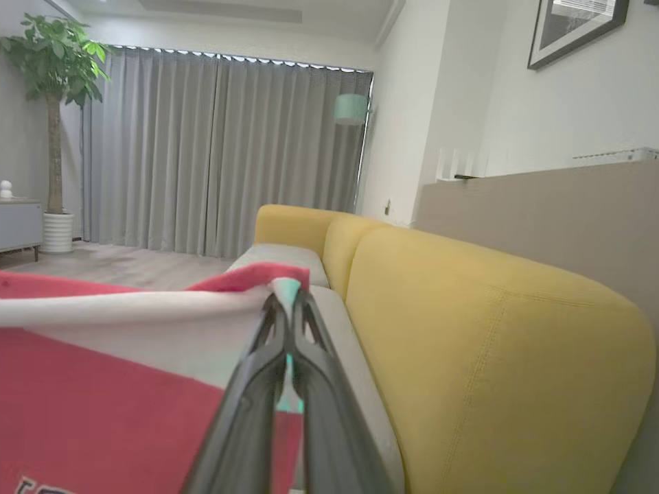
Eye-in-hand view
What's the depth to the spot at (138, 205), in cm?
344.1 centimetres

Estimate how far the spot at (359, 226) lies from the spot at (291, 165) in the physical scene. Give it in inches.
80.3 inches

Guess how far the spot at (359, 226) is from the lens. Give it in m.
1.745 metres

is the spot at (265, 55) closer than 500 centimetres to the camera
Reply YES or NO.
YES

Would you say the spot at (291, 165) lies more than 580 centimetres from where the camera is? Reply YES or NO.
NO

